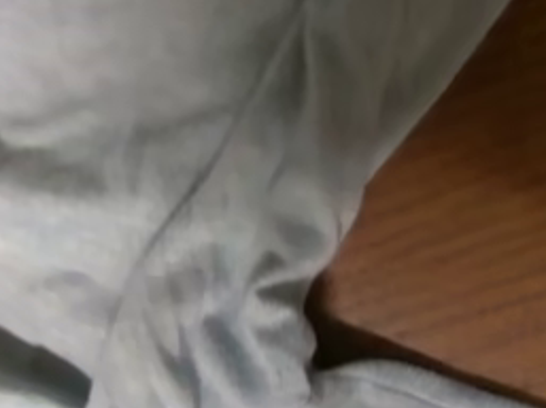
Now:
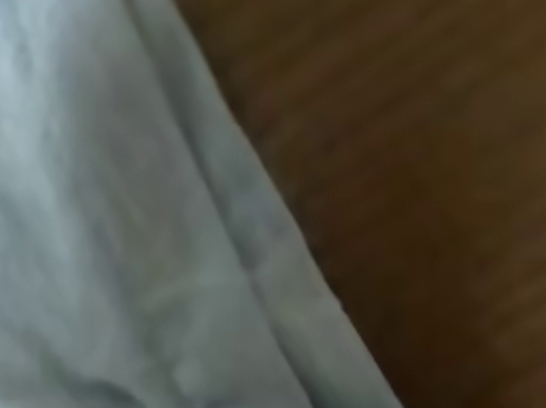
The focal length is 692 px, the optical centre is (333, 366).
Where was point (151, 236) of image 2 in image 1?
out of view
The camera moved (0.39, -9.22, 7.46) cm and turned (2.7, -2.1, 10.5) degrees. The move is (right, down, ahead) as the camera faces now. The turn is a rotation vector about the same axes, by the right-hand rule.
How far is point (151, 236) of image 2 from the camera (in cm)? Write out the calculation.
In image 1: out of view, so can't triangulate
Depth by eye: about 8.9 cm
